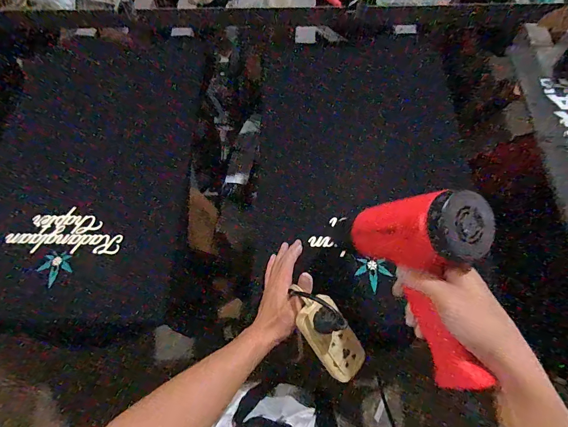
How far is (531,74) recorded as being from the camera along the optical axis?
2.384 feet

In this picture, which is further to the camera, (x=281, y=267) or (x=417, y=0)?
(x=417, y=0)

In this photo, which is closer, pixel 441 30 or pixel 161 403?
pixel 161 403

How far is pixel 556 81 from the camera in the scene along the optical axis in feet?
2.312

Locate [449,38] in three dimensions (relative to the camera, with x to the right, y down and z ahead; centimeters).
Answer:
(40.2, -42.4, 79.8)

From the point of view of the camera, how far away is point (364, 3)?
84.0cm

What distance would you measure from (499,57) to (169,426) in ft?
3.145

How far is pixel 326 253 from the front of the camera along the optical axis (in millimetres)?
580

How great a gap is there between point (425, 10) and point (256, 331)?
0.858 meters

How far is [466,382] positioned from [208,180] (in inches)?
16.07

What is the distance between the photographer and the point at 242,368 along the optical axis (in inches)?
17.68

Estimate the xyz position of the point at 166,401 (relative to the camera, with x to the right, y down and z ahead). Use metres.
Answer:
(-0.144, 0.231, 0.405)

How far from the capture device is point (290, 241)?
57.7 cm

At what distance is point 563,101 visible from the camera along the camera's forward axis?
0.694 m

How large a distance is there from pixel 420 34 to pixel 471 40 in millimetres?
119

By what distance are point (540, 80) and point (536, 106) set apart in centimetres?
6.4

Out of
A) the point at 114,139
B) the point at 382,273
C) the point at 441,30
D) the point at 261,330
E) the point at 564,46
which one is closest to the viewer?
the point at 114,139

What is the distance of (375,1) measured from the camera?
2.757 ft

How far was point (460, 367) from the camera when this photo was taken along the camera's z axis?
0.315 metres

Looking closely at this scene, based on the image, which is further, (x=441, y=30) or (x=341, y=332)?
(x=441, y=30)

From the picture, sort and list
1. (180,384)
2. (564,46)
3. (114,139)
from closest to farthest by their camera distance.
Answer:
(114,139) < (180,384) < (564,46)

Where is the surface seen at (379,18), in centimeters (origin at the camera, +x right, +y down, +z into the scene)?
(24.2, -49.5, 83.7)

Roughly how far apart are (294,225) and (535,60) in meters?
0.655
